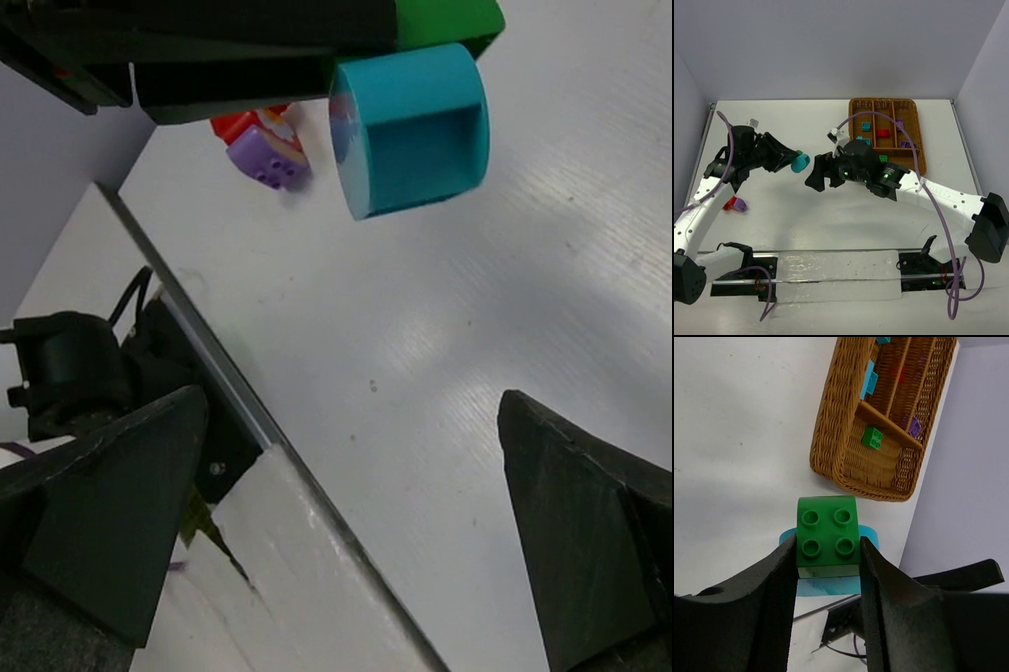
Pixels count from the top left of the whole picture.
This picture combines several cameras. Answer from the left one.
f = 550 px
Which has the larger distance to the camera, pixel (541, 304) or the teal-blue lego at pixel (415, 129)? pixel (541, 304)
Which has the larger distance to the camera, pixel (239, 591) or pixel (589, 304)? pixel (239, 591)
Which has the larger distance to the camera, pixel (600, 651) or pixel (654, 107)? pixel (654, 107)
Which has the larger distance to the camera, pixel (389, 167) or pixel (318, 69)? pixel (318, 69)
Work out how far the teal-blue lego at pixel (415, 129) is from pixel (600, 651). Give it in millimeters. ~113 mm
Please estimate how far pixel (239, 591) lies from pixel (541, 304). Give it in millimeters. ~323 mm
